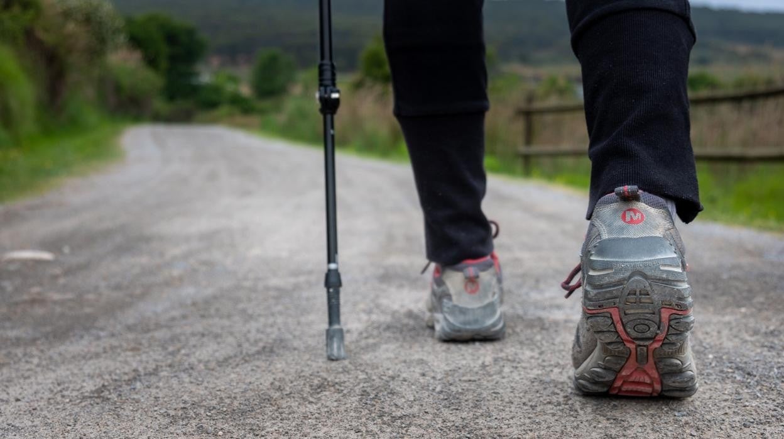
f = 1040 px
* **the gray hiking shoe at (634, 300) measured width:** 11 cm.
